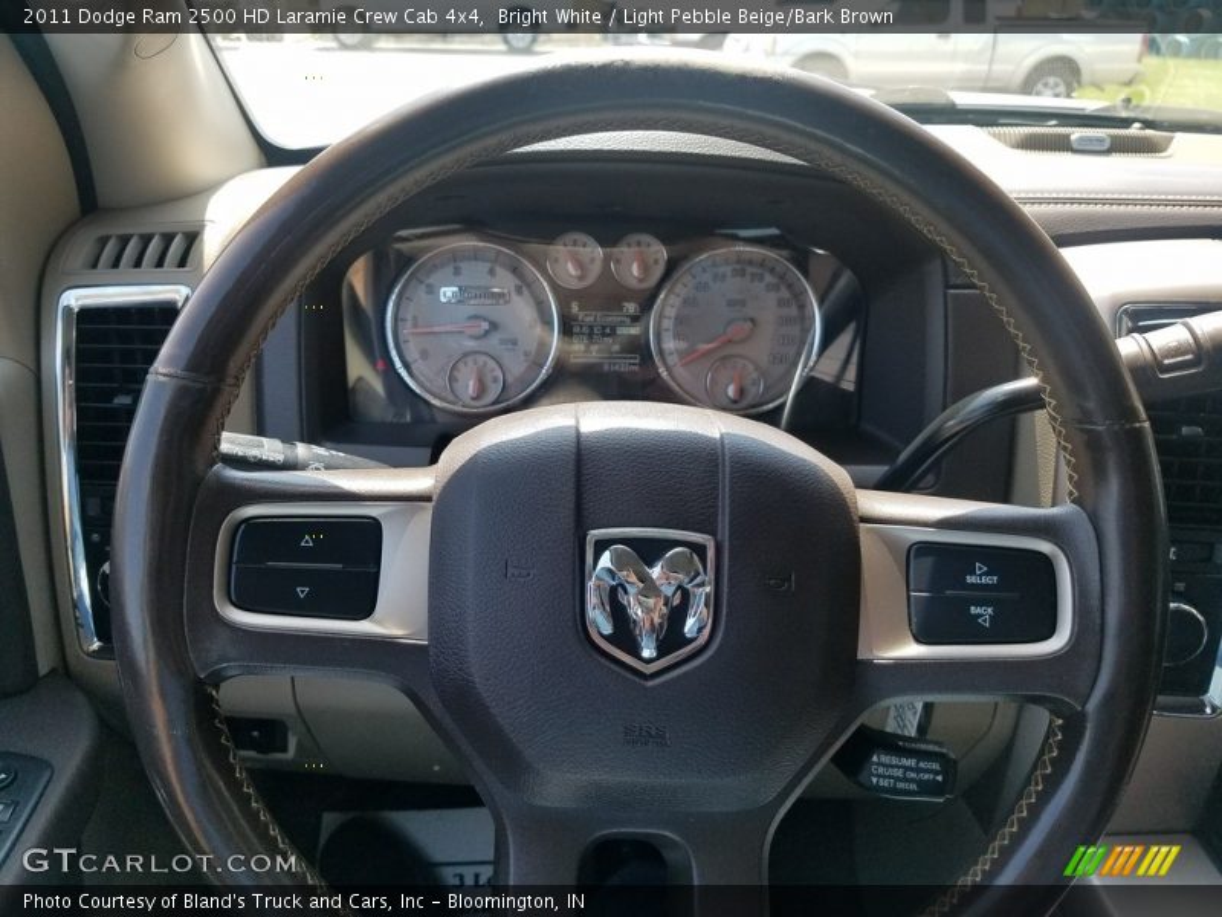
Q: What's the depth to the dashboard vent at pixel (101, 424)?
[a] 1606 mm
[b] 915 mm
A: [b] 915 mm
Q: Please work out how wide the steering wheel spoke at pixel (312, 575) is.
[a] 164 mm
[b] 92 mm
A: [b] 92 mm
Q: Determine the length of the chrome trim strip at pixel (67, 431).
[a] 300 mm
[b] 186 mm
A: [b] 186 mm
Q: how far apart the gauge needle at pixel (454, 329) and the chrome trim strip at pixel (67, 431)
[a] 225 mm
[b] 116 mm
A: [a] 225 mm
